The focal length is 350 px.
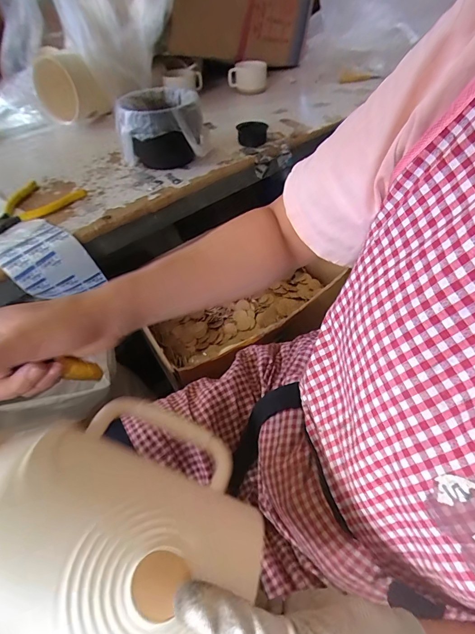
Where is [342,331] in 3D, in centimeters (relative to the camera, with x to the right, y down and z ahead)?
(8.2, 1.1, 27.9)

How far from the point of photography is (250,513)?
271 mm

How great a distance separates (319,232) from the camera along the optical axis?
1.088 ft

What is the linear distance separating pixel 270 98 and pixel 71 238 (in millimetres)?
855

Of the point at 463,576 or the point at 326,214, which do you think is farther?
the point at 326,214

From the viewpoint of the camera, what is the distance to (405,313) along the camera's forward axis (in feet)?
0.686

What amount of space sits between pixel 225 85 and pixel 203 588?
1.195 m

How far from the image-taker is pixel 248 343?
622mm

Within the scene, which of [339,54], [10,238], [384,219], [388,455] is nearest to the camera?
[388,455]

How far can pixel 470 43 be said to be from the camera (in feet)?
0.627

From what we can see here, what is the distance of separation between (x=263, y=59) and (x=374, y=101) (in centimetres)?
103.4

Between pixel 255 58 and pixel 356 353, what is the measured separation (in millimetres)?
1151

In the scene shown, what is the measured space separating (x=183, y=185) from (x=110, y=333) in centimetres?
44.3

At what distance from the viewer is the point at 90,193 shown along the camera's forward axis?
25.74 inches

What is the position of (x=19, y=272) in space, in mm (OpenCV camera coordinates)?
(-313, -64, 509)

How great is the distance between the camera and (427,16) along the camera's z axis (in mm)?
919

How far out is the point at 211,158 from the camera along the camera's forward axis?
719 mm

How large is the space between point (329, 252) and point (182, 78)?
92.4cm

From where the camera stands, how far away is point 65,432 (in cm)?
24.8

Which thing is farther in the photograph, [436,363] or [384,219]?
[384,219]

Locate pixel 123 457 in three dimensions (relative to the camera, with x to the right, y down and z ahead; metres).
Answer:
(-0.085, 0.105, 0.265)

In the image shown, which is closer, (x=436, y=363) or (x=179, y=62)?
(x=436, y=363)

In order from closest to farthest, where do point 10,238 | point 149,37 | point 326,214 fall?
point 326,214 < point 10,238 < point 149,37
